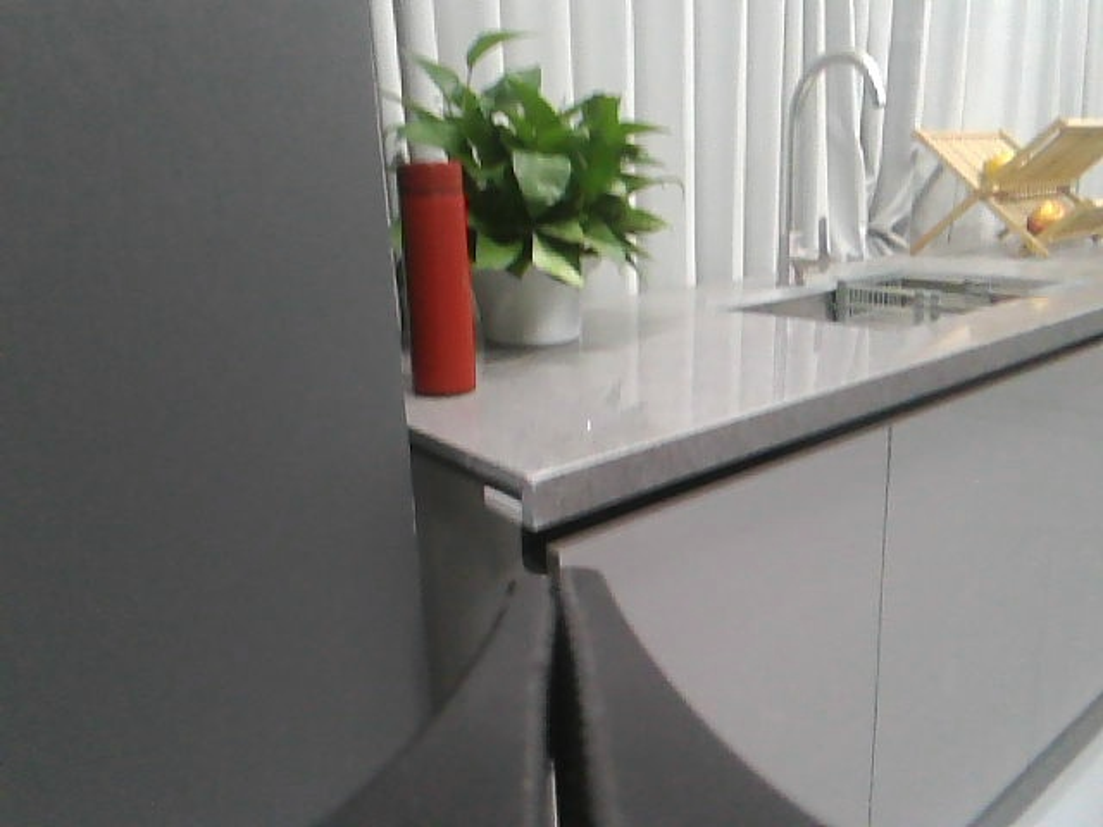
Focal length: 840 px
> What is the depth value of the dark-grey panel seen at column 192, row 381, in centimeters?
50.7 cm
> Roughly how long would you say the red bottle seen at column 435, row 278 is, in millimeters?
249 mm
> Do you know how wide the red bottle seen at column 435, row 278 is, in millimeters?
68 mm
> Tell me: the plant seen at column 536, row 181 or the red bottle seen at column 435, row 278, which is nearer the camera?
the red bottle
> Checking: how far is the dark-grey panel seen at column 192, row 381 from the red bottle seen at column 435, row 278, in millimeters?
412 mm
